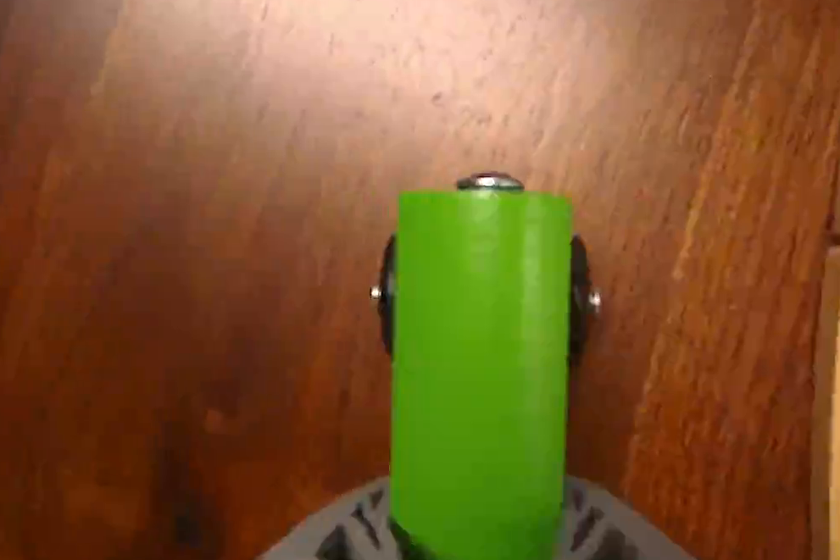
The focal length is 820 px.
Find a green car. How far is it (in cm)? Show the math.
Position in the image: (480, 372)
Edge pixels: (390, 459), (565, 486)
Size in pixels = sqrt((565 - 390)^2 + (486 - 459)^2) = 177 px
Actual size: about 2.3 cm
Distance from the camera = focal length * actual size / size in pixels = 820 * 2.3 / 177 = 10.7 cm
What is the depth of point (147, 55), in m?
0.134
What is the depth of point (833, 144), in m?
0.131
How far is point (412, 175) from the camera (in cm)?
13.3
